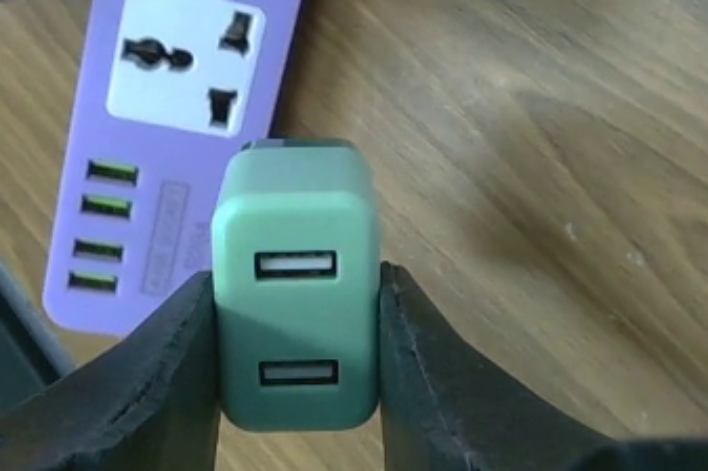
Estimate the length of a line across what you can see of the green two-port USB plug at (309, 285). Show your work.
Actual size ≈ 2.5 cm
Edges: (214, 288), (378, 283)
Size in pixels = √((378 - 214)² + (288 - 283)²) = 164 px
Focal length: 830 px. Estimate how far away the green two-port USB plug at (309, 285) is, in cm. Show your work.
Depth = focal length × actual size / size in pixels = 830 × 2.5 / 164 = 12.7 cm
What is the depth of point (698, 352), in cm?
17.9
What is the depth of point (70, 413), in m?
0.086
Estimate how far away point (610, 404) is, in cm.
19.2
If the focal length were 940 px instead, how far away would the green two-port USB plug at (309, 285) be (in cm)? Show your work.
Depth = focal length × actual size / size in pixels = 940 × 2.5 / 164 = 14.3 cm
